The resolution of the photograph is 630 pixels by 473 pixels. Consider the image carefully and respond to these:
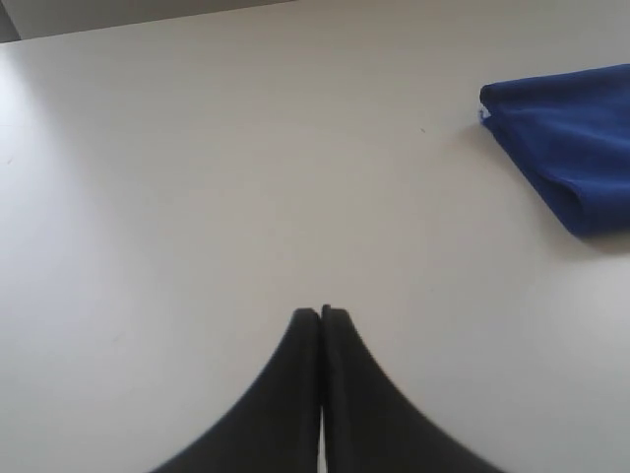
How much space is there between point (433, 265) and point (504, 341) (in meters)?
0.060

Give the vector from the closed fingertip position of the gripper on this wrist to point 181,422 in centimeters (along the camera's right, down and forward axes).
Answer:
(-6.4, 6.6, 11.2)

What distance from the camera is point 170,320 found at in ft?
0.914

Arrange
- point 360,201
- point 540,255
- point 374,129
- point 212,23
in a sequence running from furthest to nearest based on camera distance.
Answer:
point 212,23 > point 374,129 > point 360,201 > point 540,255

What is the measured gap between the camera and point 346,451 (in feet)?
0.207

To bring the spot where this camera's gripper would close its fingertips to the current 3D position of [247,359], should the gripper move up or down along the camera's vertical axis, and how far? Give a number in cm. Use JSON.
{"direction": "down", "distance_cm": 4.4}

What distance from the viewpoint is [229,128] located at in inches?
17.26

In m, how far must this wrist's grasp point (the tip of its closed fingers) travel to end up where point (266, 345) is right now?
0.147

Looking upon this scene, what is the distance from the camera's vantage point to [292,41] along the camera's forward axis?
1.883 ft

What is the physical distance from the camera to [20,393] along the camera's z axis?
0.252 m

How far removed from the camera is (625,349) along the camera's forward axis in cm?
23.7

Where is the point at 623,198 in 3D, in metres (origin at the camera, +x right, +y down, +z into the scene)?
(0.185, -0.010, 0.291)

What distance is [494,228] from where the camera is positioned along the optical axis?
30.9 cm

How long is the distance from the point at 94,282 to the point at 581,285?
287 millimetres

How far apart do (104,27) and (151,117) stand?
1.003ft

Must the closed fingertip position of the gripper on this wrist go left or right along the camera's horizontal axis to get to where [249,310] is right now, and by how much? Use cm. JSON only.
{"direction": "left", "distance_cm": 3.8}

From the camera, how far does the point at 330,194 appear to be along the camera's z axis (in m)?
0.352

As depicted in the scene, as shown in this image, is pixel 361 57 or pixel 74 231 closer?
pixel 74 231

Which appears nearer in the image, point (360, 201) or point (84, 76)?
point (360, 201)

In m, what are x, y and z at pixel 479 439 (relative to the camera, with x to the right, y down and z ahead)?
(0.072, 0.097, 0.212)

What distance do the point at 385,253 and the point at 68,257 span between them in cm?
21.0

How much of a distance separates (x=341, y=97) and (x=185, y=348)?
0.943 feet

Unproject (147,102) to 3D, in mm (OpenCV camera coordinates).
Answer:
(-167, -113, 492)

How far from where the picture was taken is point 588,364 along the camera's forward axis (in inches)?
9.19

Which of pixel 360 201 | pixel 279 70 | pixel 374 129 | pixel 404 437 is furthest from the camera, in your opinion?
pixel 279 70

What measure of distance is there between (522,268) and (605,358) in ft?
0.208

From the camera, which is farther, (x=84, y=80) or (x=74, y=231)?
(x=84, y=80)
